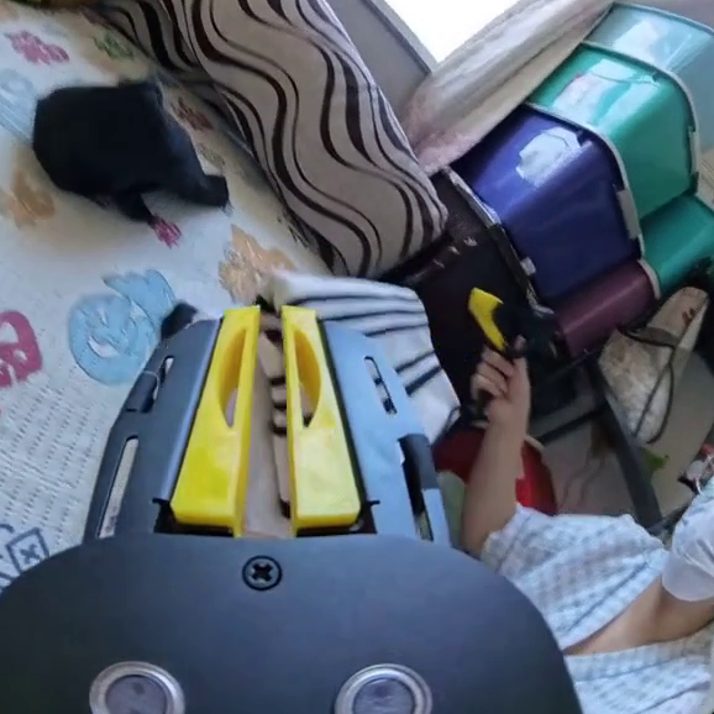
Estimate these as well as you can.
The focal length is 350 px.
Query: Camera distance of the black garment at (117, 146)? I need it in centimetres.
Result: Depth: 25.0 cm.
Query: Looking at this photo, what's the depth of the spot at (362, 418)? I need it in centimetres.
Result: Around 8.6 cm.
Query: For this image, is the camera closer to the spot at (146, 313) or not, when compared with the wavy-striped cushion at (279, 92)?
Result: yes
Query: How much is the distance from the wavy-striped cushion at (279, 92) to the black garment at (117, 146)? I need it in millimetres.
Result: Close to 455 mm.
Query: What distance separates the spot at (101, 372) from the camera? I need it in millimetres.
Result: It's 239 mm away.
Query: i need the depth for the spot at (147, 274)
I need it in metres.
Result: The depth is 0.325 m.
